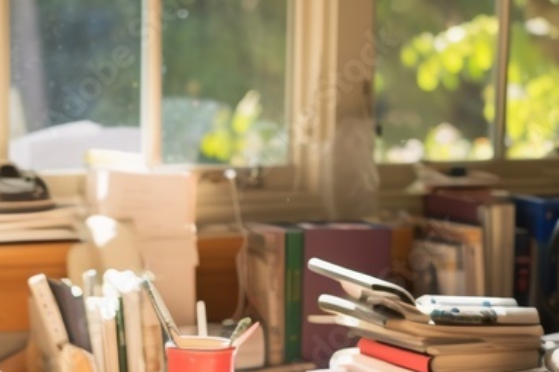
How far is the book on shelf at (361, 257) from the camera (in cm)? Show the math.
Endpoints: (319, 223), (322, 366)
Real size ~ 25.5 cm
Size in pixels = sqrt((322 - 319)**2 + (366 - 223)**2) = 143 px
Focal length ~ 1590 px
Depth = focal length * real size / size in pixels = 1590 * 25.5 / 143 = 283.5 cm
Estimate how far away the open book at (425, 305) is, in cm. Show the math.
Endpoints: (307, 268), (539, 316)
Real size ~ 33.7 cm
Size in pixels = sqrt((539 - 307)**2 + (316 - 268)**2) = 237 px
Depth = focal length * real size / size in pixels = 1590 * 33.7 / 237 = 226.1 cm
